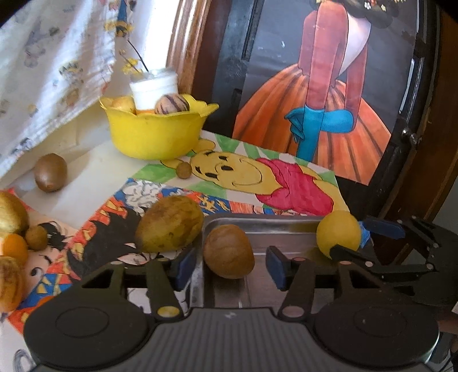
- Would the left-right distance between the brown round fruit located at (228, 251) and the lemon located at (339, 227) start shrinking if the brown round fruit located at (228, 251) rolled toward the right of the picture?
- Yes
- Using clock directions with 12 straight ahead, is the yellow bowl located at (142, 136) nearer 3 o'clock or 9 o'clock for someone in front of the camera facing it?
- 3 o'clock
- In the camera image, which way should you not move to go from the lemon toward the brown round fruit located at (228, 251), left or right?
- Right
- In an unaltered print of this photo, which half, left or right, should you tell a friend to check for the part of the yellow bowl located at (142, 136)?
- Left
